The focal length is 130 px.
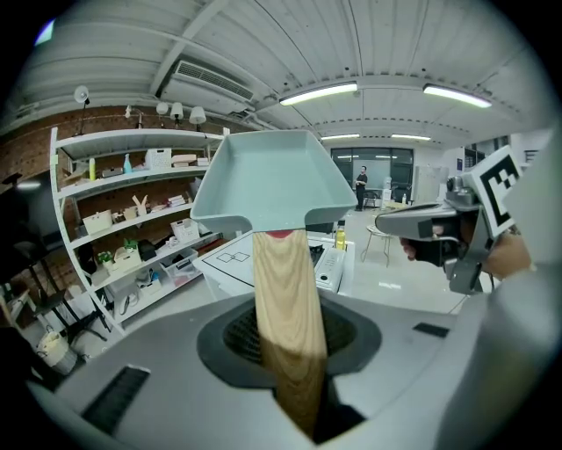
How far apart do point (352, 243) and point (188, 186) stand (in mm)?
2379

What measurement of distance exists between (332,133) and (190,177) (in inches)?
173.67

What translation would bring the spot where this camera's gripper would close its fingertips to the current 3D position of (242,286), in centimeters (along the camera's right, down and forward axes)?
(-17.3, 20.5, 39.5)

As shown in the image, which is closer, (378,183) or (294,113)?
(294,113)

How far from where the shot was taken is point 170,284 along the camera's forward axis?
1.233 meters

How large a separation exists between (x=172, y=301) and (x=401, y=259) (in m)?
3.392

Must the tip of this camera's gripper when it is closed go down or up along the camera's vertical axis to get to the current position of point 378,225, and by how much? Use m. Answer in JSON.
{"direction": "up", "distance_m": 0.052}

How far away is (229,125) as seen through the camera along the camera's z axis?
228.1 centimetres

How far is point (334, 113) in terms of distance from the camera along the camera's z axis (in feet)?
8.790

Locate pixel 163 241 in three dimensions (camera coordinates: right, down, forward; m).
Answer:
(-1.520, 0.215, 1.354)

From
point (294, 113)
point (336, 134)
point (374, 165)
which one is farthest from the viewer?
point (374, 165)

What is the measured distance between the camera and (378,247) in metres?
2.178

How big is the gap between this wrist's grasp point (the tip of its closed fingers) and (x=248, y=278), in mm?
507

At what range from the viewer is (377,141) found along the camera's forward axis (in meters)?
4.045

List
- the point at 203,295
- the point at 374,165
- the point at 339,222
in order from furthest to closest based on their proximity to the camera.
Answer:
1. the point at 374,165
2. the point at 203,295
3. the point at 339,222

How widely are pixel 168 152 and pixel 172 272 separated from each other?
1.329m

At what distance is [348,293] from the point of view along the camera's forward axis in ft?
1.425

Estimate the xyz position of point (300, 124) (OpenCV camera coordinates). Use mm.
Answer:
(546, -3038, 3441)

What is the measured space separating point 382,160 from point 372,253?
453.7 centimetres

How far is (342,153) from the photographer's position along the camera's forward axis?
4.900 meters

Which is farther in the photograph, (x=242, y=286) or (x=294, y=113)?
(x=294, y=113)

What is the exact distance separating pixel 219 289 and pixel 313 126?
458.8cm

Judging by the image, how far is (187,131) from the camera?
1.154m

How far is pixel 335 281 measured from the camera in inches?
15.43

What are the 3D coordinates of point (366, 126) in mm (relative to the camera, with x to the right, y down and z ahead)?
(2319, -2727, 2803)

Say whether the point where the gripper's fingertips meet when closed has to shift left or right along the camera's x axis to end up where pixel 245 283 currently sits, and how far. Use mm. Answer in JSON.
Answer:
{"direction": "left", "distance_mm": 166}

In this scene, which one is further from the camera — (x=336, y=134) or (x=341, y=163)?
(x=341, y=163)
